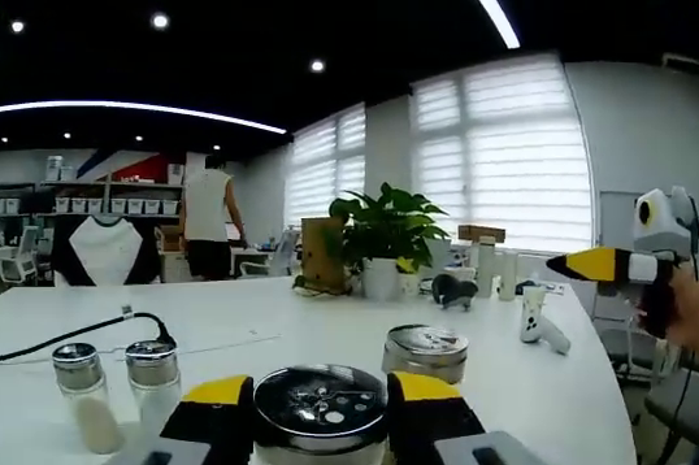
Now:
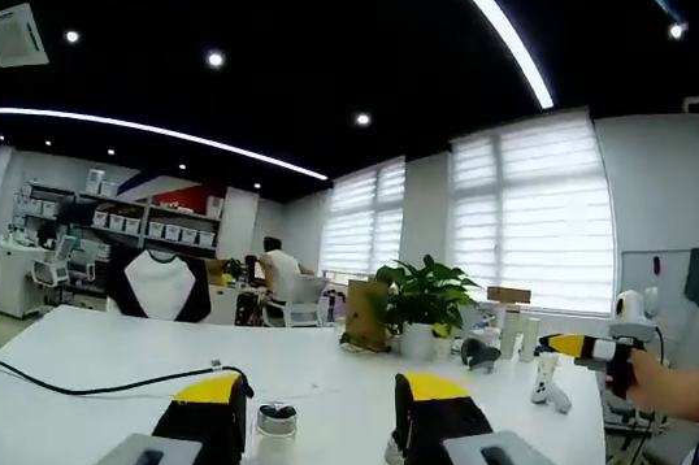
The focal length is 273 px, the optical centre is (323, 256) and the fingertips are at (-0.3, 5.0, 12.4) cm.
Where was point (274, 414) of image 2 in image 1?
[145, 354]
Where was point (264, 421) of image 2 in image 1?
[133, 367]
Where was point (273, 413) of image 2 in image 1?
[143, 352]
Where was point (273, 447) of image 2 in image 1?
[152, 403]
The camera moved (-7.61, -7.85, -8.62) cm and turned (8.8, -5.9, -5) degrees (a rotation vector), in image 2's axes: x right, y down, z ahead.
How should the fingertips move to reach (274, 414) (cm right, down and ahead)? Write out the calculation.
Same point in image 1: (145, 354)
Lens distortion: too large to triangulate
Depth ≈ 25.5 cm
Right of the camera ≈ -5.2 cm
Down from the camera ≈ 17.0 cm
From the fingertips = (right, down, depth) - fingertips = (-5.2, 17.0, 25.5) - (-0.3, 5.0, 12.4) = (-4.9, 12.0, 13.1) cm
Between the fingers? no
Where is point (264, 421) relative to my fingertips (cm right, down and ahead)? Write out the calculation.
Same point in image 1: (133, 367)
Lens distortion: too large to triangulate
Depth ≈ 24.7 cm
Right of the camera ≈ -6.2 cm
Down from the camera ≈ 17.5 cm
From the fingertips = (right, down, depth) - fingertips = (-6.2, 17.5, 24.7) - (-0.3, 5.0, 12.4) = (-5.9, 12.5, 12.3) cm
Between the fingers? no
